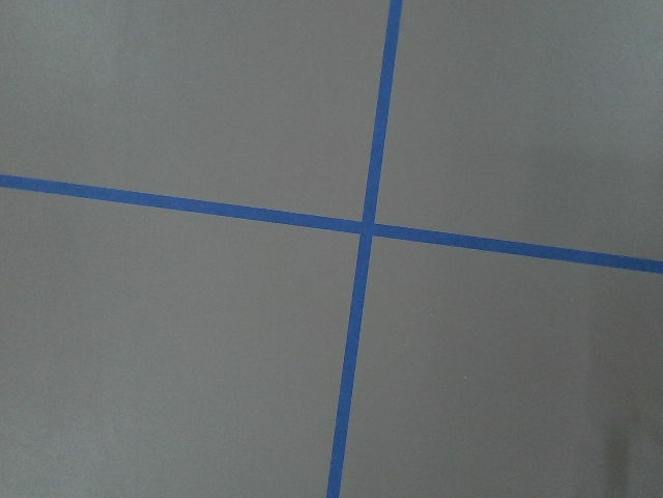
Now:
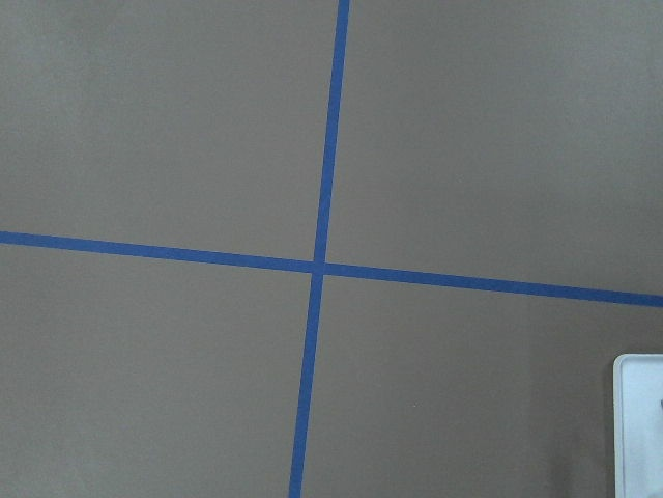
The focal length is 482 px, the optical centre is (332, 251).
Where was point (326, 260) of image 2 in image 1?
[376, 221]
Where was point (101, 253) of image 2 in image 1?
[136, 205]
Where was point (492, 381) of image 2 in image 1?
[549, 355]
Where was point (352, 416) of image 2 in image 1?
[398, 386]
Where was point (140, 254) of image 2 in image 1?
[177, 208]
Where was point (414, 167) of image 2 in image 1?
[475, 122]
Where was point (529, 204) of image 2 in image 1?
[598, 167]
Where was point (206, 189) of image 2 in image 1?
[249, 140]
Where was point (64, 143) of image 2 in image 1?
[98, 86]
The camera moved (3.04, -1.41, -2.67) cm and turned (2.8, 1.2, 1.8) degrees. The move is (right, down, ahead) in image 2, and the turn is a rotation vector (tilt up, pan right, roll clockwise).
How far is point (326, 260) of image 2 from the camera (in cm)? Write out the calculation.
In image 1: (376, 221)
Lens distortion: small
Corrected for the turn = (376, 221) rotated by (-2.8, -1.2, -1.8) degrees = (365, 243)
Parallax in x = 365 - 326 = 39 px
Pixels from centre = 365 - 332 = 33 px
Depth = (focal length × move right - pixels from centre × move ahead) / parallax = (482 × 3.04 - 33 × (-2.67)) / 39 = (1465.28 - (-88.11)) / 39 = 1553.39 / 39 = 39.8 cm
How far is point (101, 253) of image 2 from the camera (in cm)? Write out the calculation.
In image 1: (136, 205)
Lens distortion: small
Corrected for the turn = (136, 205) rotated by (-2.8, -1.2, -1.8) degrees = (124, 235)
Parallax in x = 124 - 101 = 23 px
Pixels from centre = 124 - 332 = -208 px
Depth = (focal length × move right - pixels from centre × move ahead) / parallax = (482 × 3.04 - (-208) × (-2.67)) / 23 = (1465.28 - 555.36) / 23 = 909.92 / 23 = 39.6 cm
